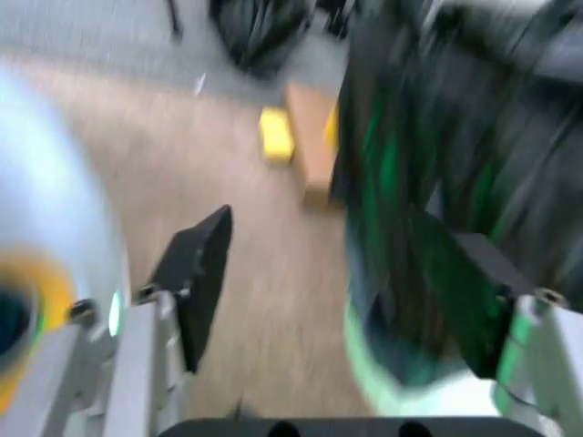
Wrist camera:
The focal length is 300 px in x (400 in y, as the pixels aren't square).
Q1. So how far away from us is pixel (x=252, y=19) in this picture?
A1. Estimated at 32.1 inches.

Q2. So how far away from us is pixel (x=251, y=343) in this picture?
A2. Estimated at 18.5 inches.

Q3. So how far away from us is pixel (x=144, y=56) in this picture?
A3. Estimated at 29.3 inches.

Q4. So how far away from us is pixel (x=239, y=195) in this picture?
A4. Estimated at 24.4 inches.

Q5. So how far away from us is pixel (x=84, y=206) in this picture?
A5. Estimated at 9.7 inches.

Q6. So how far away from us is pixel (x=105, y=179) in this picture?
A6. Estimated at 20.7 inches.

